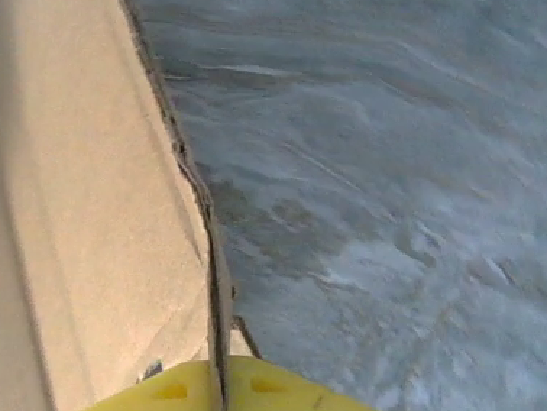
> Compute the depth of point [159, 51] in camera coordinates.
about 15.9 inches
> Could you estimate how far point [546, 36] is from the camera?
about 15.1 inches
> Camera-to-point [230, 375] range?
about 3.3 inches
